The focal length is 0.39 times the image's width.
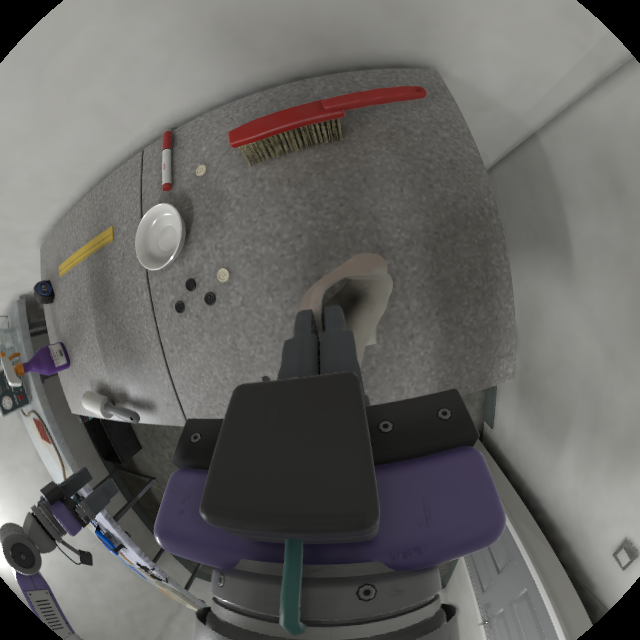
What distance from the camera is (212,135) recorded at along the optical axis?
317mm

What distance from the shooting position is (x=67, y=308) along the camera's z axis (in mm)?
418

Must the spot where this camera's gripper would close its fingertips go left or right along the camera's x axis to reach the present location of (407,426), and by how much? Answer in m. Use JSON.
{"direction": "right", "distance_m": 0.023}

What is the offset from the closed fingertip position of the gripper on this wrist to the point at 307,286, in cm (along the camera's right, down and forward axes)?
(-1.9, -5.0, 17.9)

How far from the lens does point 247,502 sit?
0.104 feet

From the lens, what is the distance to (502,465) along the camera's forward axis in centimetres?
93.4

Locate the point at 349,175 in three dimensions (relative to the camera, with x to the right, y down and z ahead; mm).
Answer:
(42, -204, 307)

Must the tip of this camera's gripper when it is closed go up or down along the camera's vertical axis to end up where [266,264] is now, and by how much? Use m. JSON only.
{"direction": "up", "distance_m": 0.083}

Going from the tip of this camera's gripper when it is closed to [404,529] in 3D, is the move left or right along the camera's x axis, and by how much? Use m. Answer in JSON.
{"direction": "right", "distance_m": 0.017}

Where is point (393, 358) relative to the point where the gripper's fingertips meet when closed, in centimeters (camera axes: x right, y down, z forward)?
(10.3, 5.1, 18.0)

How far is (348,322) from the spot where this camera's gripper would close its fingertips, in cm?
3.9

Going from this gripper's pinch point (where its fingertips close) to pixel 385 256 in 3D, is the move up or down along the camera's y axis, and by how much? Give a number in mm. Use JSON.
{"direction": "up", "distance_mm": 90}

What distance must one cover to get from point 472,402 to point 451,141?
1.372 metres

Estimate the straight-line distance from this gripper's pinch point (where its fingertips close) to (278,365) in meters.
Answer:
0.220

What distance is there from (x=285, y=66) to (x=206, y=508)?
50.9 cm

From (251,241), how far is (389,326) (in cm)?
23.1

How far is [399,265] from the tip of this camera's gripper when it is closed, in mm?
208

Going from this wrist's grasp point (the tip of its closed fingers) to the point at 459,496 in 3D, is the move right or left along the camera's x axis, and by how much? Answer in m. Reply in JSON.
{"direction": "right", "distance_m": 0.030}

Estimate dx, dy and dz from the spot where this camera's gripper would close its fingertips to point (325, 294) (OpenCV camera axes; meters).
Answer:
(0.006, -0.039, 0.178)

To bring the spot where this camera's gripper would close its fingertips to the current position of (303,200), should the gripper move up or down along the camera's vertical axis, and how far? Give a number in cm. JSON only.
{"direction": "up", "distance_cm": 17.2}
